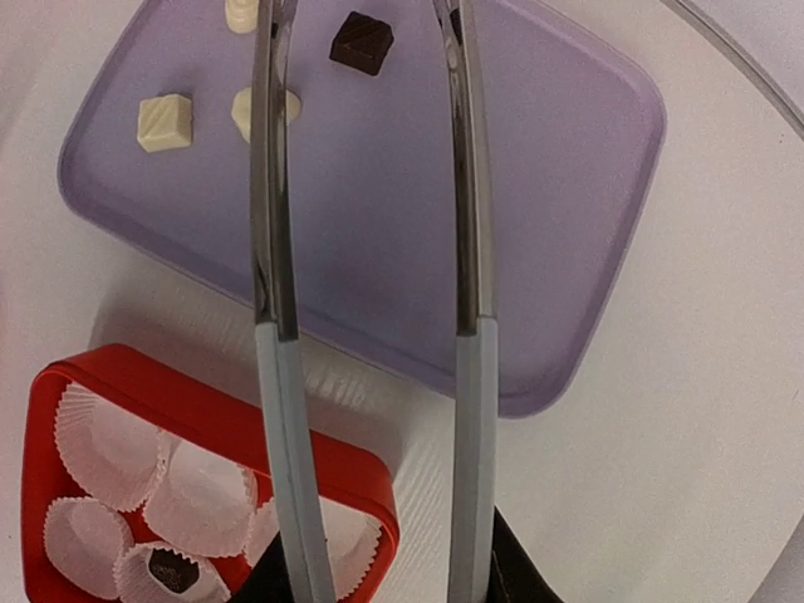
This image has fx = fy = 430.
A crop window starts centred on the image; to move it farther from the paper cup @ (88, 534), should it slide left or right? right
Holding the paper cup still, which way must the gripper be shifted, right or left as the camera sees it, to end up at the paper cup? left
